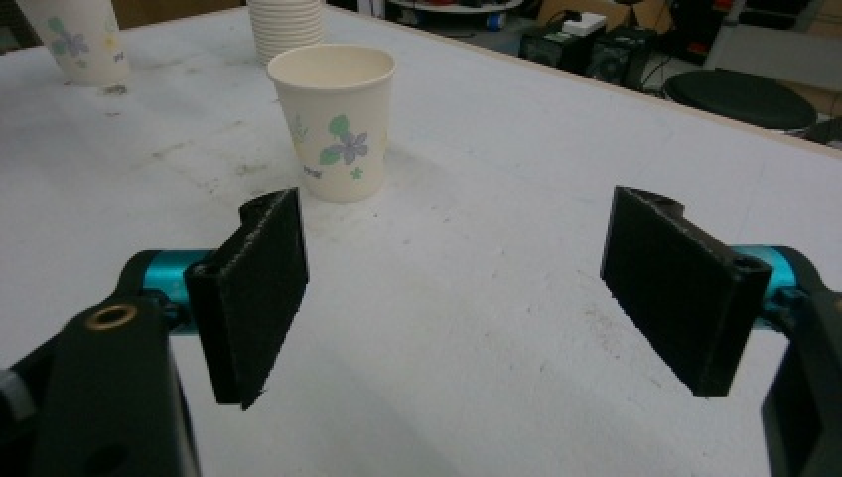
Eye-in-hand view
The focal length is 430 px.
Prompt: From this photo, how wide is the cup at pixel (334, 138)? I need it in cm. Round it. Tell me briefly.
Response: Around 6 cm, I'd say.

Prompt: Before I go further, how long is the cup at pixel (334, 138)? I need it in cm. Round it. Tell me briefly.
Response: Looks like 10 cm.

Prompt: For this image, determine the depth of the cup at pixel (334, 138). I need it in cm. Round it. Answer in a sentence.
Response: The cup at pixel (334, 138) sits about 24 cm away.

